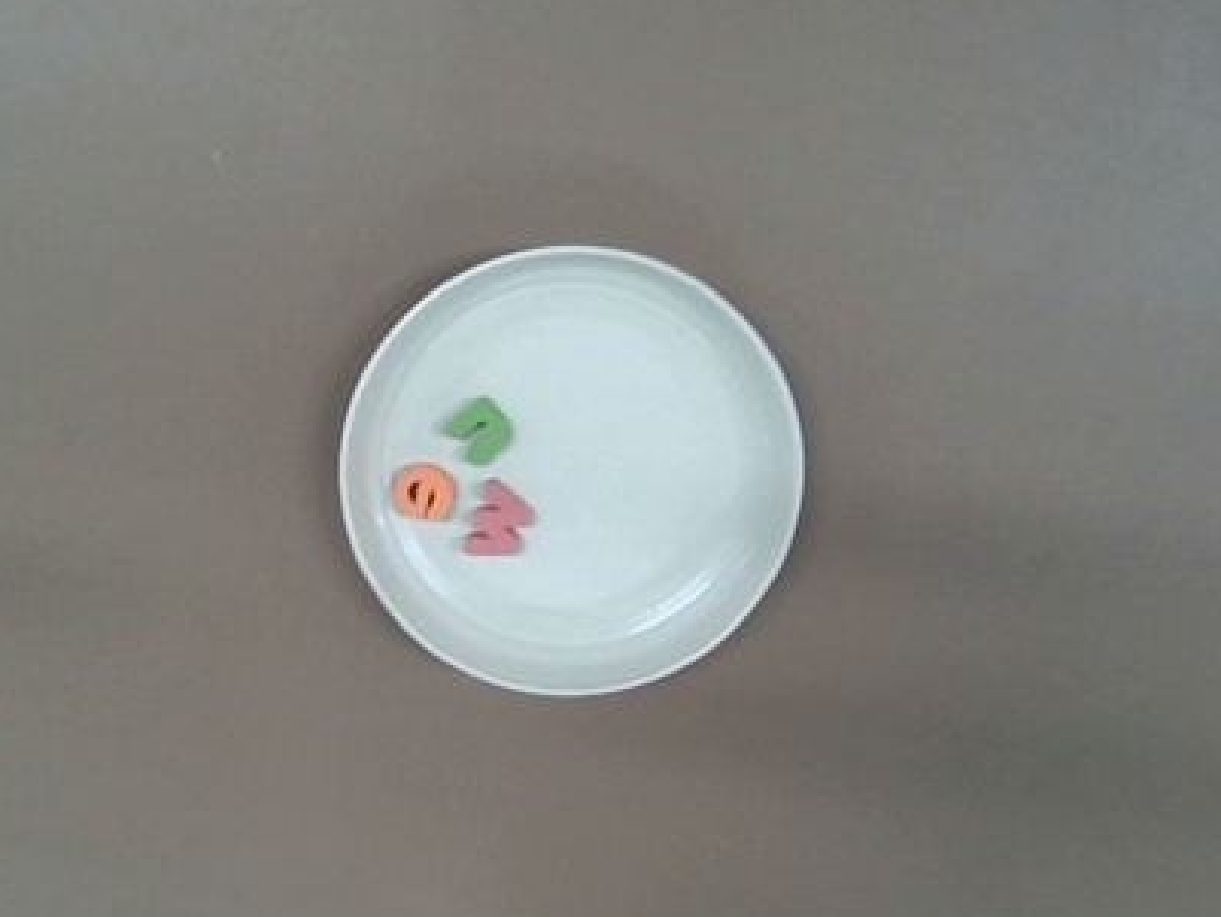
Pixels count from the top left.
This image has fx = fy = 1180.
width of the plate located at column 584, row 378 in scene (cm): 19.9
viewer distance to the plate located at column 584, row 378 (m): 0.510
